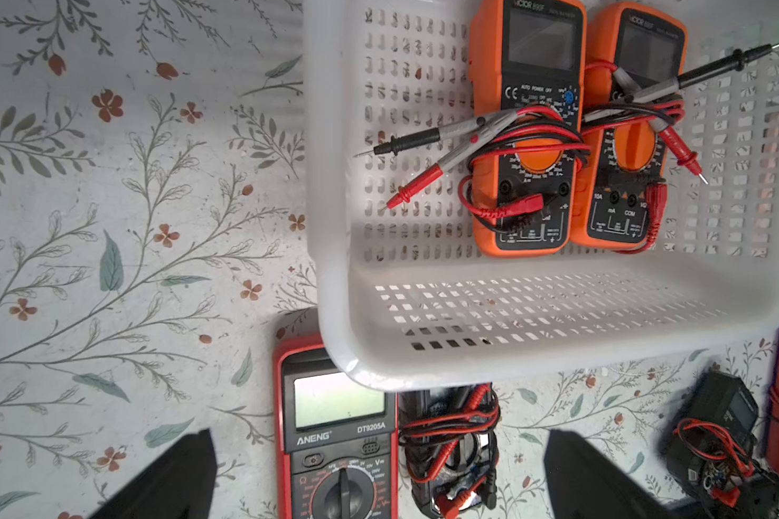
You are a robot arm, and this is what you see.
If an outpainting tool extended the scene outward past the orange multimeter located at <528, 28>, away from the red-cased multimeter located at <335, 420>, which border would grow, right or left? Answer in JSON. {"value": "right"}
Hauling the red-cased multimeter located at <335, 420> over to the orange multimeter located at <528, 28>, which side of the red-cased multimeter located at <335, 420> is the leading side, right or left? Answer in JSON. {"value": "right"}
